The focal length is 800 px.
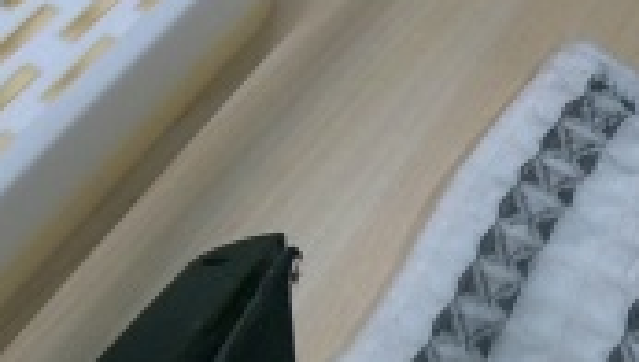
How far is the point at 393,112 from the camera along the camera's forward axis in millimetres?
196

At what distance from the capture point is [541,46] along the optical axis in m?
0.204

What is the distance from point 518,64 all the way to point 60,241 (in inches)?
4.49

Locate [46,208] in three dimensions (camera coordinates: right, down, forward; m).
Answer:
(-0.053, 0.006, 0.174)

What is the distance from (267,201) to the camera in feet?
0.607

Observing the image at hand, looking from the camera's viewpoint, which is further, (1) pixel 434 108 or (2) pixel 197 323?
(1) pixel 434 108

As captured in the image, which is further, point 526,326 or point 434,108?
point 434,108

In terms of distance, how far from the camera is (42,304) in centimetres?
17.6

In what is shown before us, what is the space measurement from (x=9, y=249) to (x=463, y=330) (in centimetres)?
9.0

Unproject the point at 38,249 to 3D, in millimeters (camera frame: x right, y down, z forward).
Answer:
(-55, 14, 177)

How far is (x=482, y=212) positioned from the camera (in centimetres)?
17.8

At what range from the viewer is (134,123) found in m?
0.186

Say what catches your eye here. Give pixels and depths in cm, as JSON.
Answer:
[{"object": "striped cloth", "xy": [592, 337], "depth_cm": 16.0}]

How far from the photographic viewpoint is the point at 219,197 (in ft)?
0.613

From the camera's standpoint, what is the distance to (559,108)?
190 millimetres

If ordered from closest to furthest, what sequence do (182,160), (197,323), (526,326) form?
(197,323)
(526,326)
(182,160)

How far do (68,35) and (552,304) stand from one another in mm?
125

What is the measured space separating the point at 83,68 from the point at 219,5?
0.033 metres
